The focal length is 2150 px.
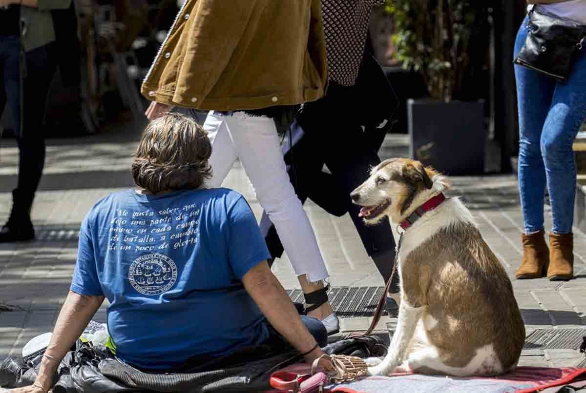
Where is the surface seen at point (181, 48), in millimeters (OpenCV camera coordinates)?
(-476, -637, 9196)

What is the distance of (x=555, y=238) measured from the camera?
1116 cm

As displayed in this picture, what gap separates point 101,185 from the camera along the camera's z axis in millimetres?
18562

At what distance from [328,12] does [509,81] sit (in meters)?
8.95

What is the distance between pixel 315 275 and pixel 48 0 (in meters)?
4.94

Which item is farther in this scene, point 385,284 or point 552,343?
point 385,284

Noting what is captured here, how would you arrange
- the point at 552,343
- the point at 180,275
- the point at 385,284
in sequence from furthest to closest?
the point at 385,284
the point at 552,343
the point at 180,275

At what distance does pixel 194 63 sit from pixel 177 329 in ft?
5.87

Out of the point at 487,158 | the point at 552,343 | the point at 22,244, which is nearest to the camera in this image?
the point at 552,343

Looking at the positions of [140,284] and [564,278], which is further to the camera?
[564,278]

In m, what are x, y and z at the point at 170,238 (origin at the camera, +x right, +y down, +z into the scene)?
(-0.42, 0.14, 7.30)

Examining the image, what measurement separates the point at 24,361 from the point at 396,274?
223 cm

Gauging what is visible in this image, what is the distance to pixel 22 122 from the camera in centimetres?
1394

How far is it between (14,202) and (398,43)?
20.4 feet

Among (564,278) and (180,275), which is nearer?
(180,275)

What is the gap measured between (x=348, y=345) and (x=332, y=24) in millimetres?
2048

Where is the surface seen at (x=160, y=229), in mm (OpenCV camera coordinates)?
(-450, 114, 7323)

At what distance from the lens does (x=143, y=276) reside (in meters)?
7.34

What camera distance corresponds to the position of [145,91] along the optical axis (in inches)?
370

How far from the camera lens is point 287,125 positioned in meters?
9.42

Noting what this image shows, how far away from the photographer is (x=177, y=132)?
7385 millimetres

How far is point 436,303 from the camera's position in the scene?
7.67 metres

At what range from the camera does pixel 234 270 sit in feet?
24.0
